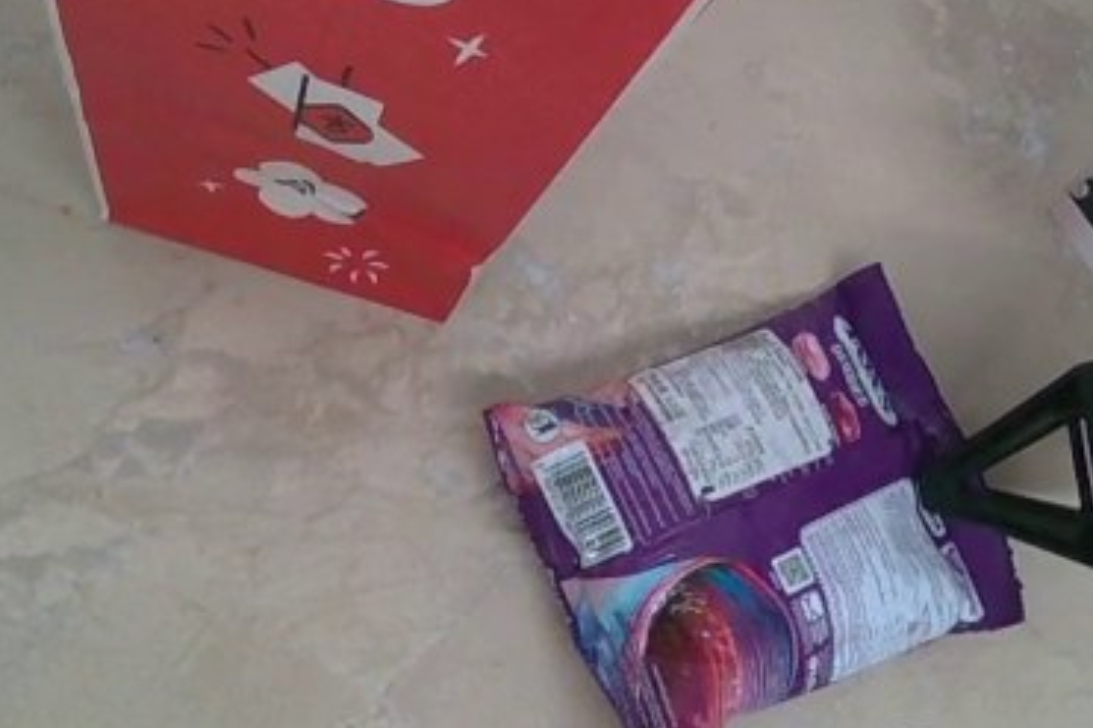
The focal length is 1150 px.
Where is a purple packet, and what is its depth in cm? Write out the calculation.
Location: (737, 537)
Endpoints: (688, 356), (831, 679)
Apparent size = sqrt((831 - 688)**2 + (679 - 356)**2) = 353 px
Physical size ~ 11.3 cm
Distance = focal length * physical size / apparent size = 1150 * 11.3 / 353 = 36.8 cm
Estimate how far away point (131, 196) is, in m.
0.328
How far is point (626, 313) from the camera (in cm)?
40.1
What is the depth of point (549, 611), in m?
0.372
